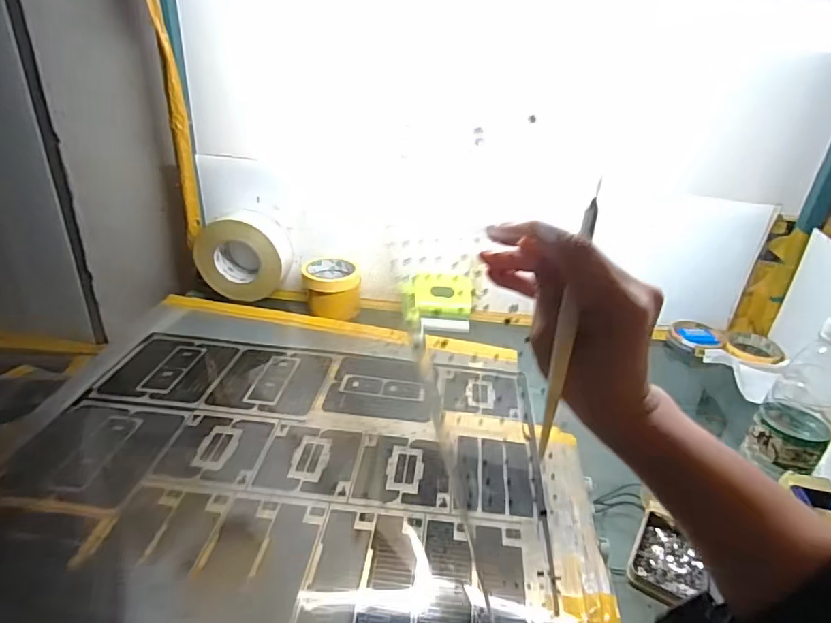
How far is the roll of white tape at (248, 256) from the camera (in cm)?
88.3
